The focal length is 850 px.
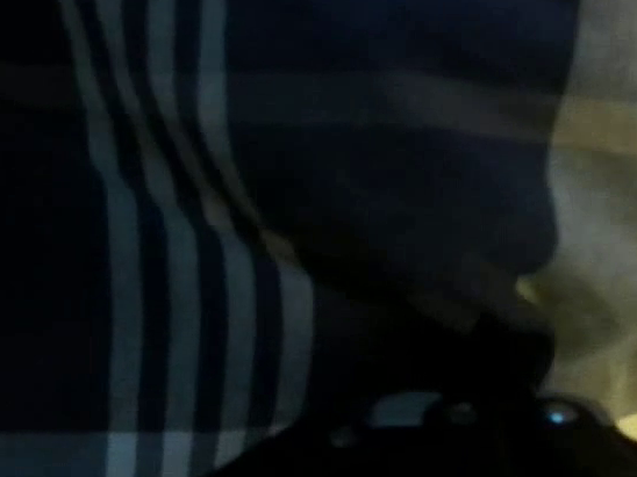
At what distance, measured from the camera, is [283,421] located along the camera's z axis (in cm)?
16.0

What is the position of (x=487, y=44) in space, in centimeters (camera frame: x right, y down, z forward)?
(2.7, -3.1, 14.1)

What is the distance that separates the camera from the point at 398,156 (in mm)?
144

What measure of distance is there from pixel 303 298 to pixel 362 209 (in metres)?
0.020

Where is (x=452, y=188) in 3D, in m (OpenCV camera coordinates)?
(0.023, -0.008, 0.147)

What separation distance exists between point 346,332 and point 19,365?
0.203 feet

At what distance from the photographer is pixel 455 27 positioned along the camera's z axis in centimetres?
13.9

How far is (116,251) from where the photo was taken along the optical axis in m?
0.152

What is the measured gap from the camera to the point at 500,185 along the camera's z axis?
0.148 metres

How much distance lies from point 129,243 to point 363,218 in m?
0.042

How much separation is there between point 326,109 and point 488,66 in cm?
2.8

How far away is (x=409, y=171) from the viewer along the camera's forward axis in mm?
145

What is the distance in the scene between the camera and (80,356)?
158 millimetres

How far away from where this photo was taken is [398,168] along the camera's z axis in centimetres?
14.5

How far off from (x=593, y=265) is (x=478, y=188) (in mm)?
27

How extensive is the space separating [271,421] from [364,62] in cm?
6.9

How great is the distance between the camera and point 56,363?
0.158 metres

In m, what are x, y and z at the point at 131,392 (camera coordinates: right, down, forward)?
(-0.035, 0.029, 0.159)
